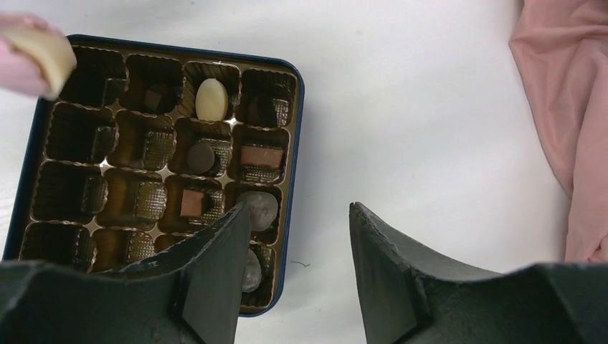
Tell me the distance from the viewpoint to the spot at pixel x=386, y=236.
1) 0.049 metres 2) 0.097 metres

2) 0.097 metres

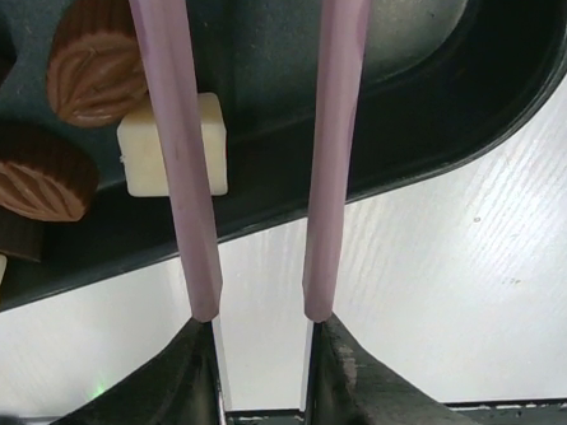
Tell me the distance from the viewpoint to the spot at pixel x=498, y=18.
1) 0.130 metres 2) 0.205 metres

1) 0.130 metres

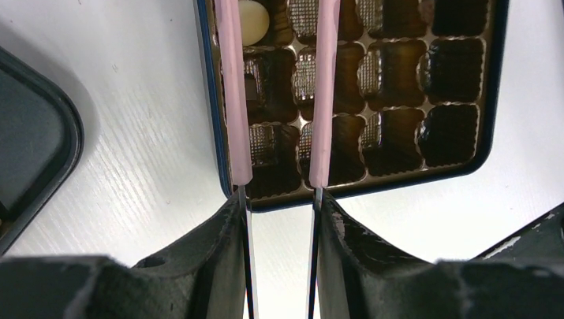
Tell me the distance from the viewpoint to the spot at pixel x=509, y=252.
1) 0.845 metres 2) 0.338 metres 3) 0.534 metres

2) 0.338 metres

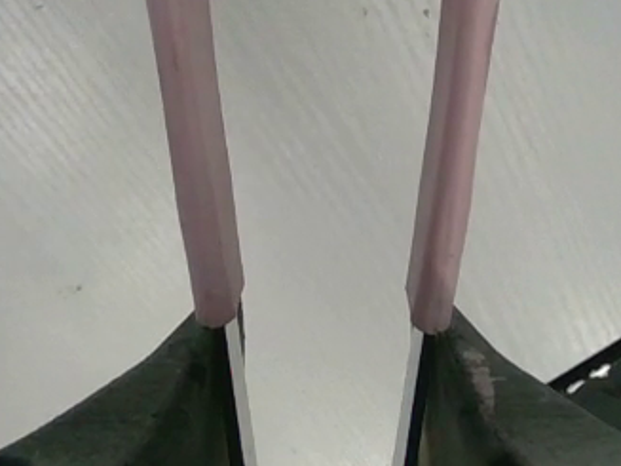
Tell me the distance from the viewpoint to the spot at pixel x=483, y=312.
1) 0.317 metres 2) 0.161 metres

1) 0.317 metres

